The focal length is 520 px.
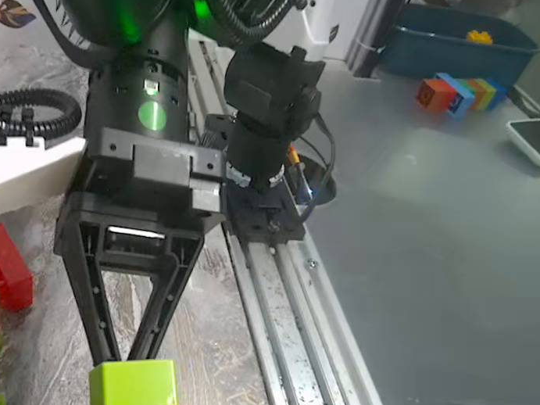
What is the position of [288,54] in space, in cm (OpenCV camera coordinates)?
(1.1, -12.0, 47.0)

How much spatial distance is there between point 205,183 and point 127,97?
0.055 m

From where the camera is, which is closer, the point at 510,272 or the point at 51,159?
the point at 51,159

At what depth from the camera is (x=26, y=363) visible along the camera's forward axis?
35.3 centimetres

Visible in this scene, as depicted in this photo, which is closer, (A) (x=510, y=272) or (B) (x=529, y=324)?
(B) (x=529, y=324)

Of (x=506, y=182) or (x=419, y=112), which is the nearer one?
(x=506, y=182)

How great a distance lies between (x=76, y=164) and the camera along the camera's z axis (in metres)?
0.243

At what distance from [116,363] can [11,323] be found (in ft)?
0.644

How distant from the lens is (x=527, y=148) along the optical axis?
0.831 m

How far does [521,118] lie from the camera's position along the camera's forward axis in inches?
36.70

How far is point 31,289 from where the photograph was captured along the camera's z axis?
377 mm

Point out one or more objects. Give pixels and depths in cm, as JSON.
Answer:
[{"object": "lime green brick", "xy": [134, 391], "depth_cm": 22.3}]

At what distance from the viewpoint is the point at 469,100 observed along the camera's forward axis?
2.826ft

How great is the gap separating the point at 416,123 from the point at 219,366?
1.713 ft

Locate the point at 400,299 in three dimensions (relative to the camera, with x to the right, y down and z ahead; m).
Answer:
(0.116, 0.086, 0.535)

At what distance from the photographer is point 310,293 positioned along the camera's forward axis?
1.640 feet

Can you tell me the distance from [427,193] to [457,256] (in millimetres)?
100

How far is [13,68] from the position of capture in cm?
61.0
